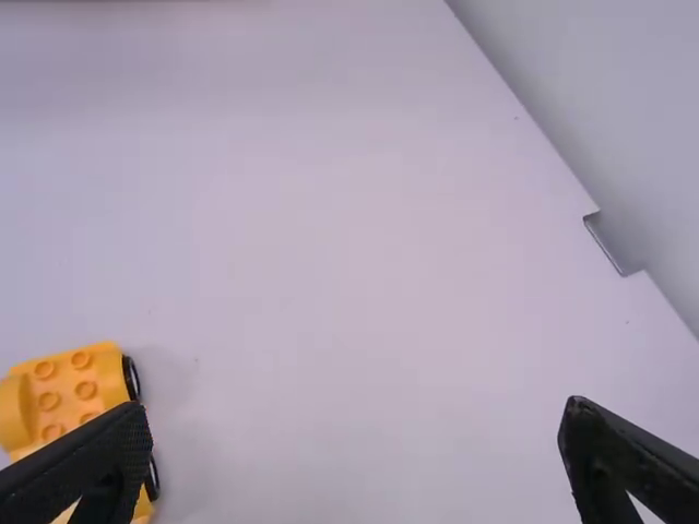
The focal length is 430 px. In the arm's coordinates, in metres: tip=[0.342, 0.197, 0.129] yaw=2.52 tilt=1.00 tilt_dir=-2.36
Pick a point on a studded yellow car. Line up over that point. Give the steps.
Studded yellow car: at (82, 399)
Where the gripper would land: (279, 477)
Gap right in the image ≈ -0.101 m
Gap up in the image ≈ 0.031 m
Image right, in the arm's axes = (cos(yaw), sin(yaw)) = (cos(2.52), sin(2.52)) = (-0.813, 0.582)
Image up, in the arm's axes = (-sin(yaw), cos(yaw)) = (-0.582, -0.813)
Move = gap right × image right + gap up × image up = -0.101 × (-0.813, 0.582) + 0.031 × (-0.582, -0.813) = (0.064, -0.084) m
New position = tip + move = (0.342, 0.197) + (0.064, -0.084) = (0.406, 0.113) m
Distance to move = √(0.064² + (-0.084)²) = 0.106 m
Lined up before the move (within 0.02 m)? 0.106 ≥ 0.02, so no
